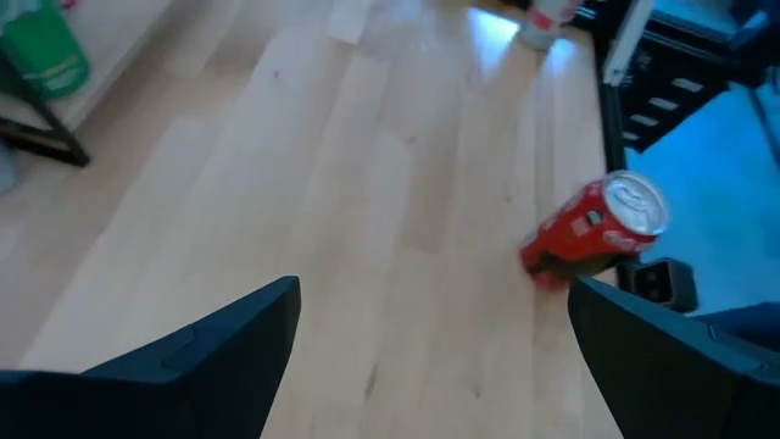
Does moving the green can at (39, 44) a short way to the left in the image take it farther from the red Coca-Cola can at (607, 224)?
yes
If you cut the photo vertically between the green can at (39, 44) and the red Coca-Cola can at (607, 224), would the red Coca-Cola can at (607, 224) be on the right-hand piece?
yes
Scanning upward from the bottom edge of the image, which of the green can at (39, 44) or the red Coca-Cola can at (607, 224) do you hit last?
the green can
Viewed upside down, would the red Coca-Cola can at (607, 224) look lower in the photo than the green can at (39, 44)?
no
